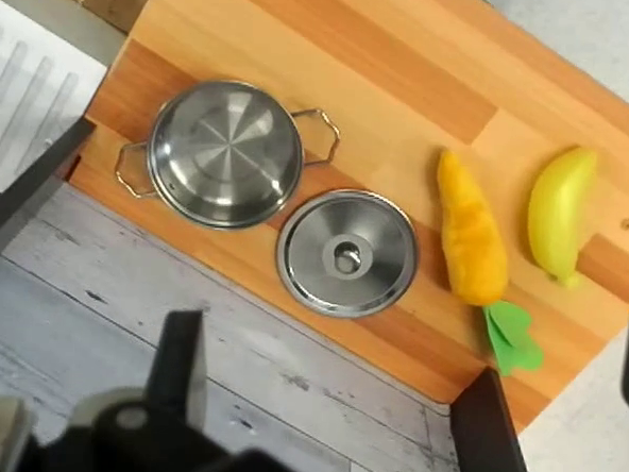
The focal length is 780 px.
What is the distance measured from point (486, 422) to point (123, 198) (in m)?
0.296

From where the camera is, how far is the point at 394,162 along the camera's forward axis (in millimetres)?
516

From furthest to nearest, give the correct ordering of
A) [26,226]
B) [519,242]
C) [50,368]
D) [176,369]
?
[519,242] > [26,226] > [50,368] > [176,369]

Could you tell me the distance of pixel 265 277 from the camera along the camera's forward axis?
55.1 cm

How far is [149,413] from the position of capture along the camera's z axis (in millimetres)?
108

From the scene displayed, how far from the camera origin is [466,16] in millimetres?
479

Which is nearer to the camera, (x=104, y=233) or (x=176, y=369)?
(x=176, y=369)

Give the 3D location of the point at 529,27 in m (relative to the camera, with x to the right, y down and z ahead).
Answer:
(0.297, -0.289, 1.096)

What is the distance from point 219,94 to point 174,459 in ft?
1.368

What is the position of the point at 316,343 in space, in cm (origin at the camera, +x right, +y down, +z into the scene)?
(0.1, 7.7, 55.5)

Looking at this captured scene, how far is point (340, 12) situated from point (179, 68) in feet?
0.354

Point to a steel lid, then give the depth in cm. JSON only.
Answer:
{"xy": [346, 252], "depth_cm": 54.2}

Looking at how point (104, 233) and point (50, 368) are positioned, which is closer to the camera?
point (50, 368)

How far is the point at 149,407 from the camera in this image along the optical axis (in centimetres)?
10.9

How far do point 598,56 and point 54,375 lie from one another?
0.963 m

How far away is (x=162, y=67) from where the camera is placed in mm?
497

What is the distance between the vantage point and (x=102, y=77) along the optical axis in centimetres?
50.4

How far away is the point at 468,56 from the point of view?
1.602ft

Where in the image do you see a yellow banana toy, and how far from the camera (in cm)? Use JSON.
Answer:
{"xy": [562, 213], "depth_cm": 50.5}
